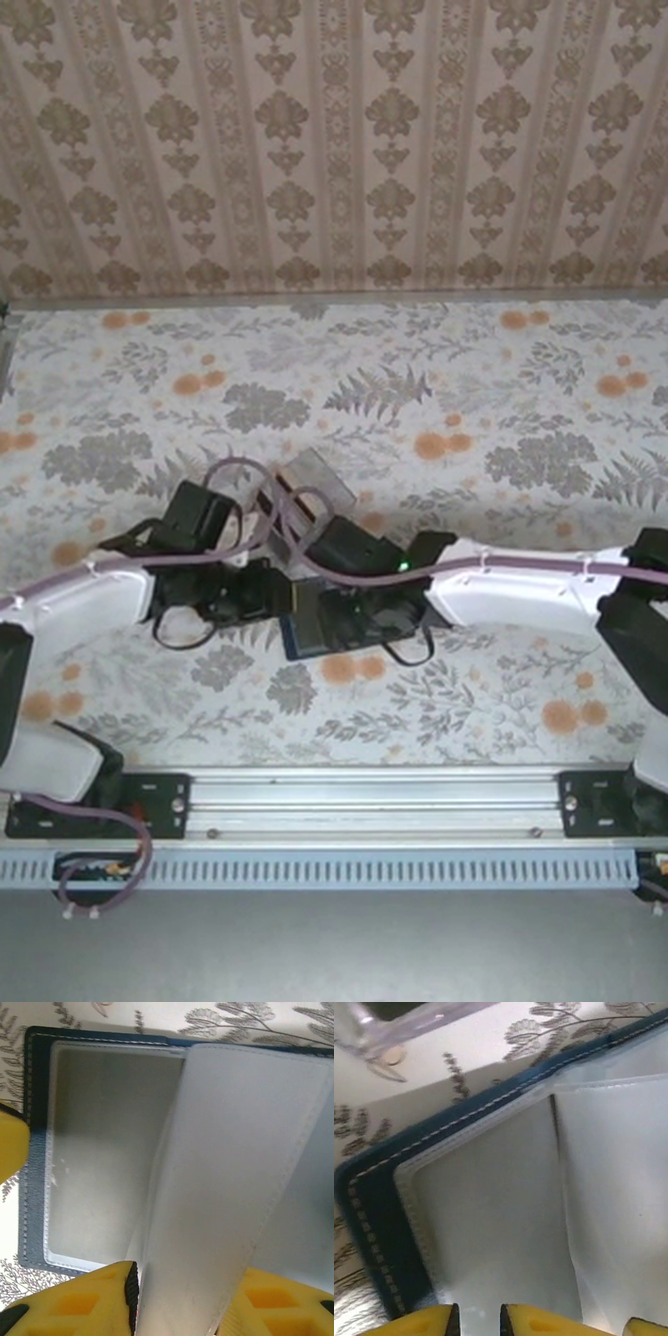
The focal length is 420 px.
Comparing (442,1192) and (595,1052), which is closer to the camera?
(442,1192)

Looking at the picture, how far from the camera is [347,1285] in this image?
100mm

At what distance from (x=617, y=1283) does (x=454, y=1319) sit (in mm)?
70

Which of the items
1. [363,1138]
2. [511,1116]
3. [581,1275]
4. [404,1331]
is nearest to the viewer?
[404,1331]

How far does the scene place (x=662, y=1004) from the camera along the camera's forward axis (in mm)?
160

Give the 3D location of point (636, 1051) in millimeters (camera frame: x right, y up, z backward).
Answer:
(47, 41, -149)

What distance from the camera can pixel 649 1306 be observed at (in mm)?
132

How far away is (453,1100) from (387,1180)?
0.028 meters

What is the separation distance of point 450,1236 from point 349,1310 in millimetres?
32

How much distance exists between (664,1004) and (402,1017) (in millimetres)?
119

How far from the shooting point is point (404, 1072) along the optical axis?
9.9 cm

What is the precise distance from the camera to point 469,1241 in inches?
4.48

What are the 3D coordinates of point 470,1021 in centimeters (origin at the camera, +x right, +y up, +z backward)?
(-0.8, 3.8, -10.8)

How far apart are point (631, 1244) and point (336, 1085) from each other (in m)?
0.093

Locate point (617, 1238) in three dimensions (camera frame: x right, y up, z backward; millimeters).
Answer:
(35, -21, -128)

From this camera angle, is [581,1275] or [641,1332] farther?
[581,1275]

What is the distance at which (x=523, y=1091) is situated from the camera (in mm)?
120

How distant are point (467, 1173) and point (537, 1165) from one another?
0.026 meters

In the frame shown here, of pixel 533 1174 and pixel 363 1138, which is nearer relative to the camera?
pixel 363 1138

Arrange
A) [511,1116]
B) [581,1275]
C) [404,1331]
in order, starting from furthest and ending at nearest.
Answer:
[581,1275] > [511,1116] > [404,1331]

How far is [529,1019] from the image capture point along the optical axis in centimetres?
12.0

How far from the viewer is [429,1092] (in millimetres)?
104

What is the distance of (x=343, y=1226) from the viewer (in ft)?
0.317
